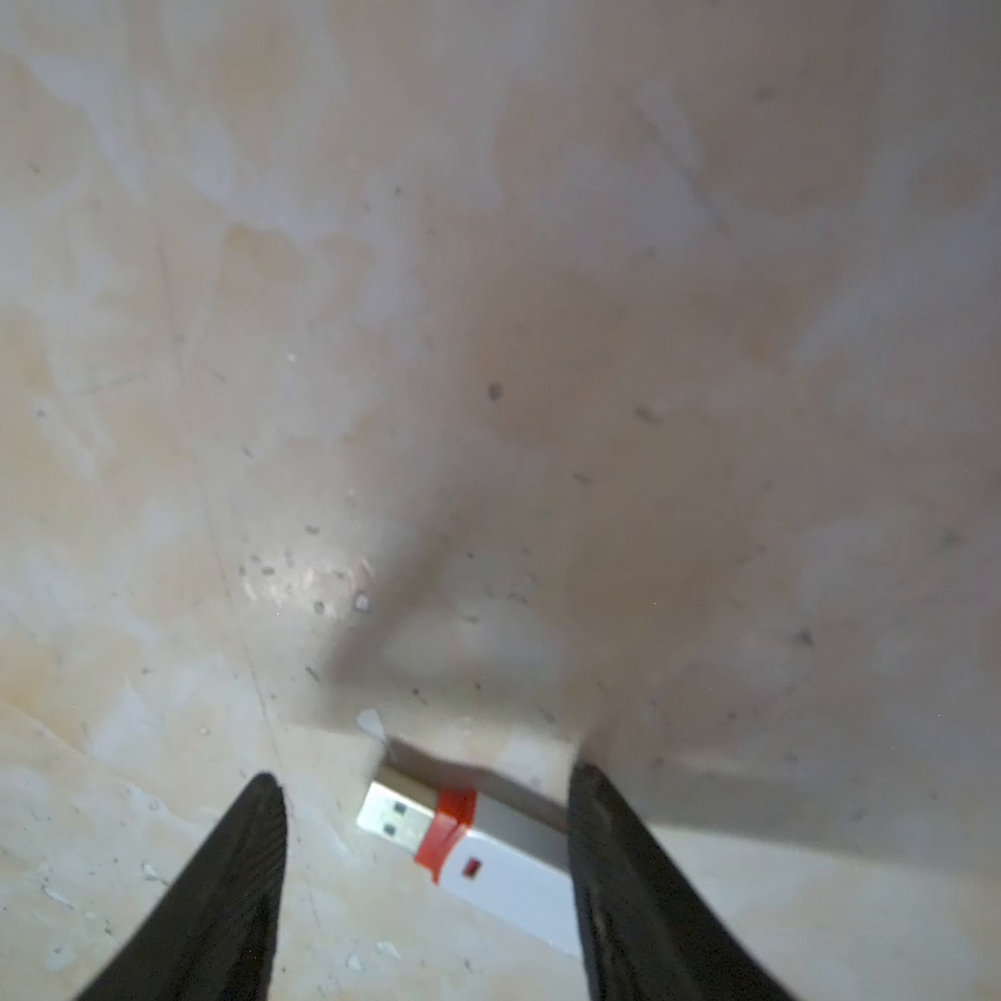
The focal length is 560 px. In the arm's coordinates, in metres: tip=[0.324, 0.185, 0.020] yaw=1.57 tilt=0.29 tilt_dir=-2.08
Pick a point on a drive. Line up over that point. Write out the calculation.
Drive: pixel (495, 852)
Where the gripper would land: (444, 753)
Offset right in the picture: about 0.012 m
Offset up in the picture: about -0.016 m
Picture right, in the arm's axes = (cos(yaw), sin(yaw)) = (cos(1.57), sin(1.57)) = (0.001, 1.000)
Picture up, in the arm's axes = (-sin(yaw), cos(yaw)) = (-1.000, 0.001)
Move = offset right * picture right + offset up * picture up = 0.012 * (0.001, 1.000) + (-0.016) * (-1.000, 0.001) = (0.016, 0.012) m
Target = tip + move = (0.324, 0.185) + (0.016, 0.012) = (0.340, 0.197) m
Length of the move = sqrt(0.016^2 + 0.012^2) = 0.02000 m
Already lined up (within 0.02 m)? 0.02000 >= 0.02, so no
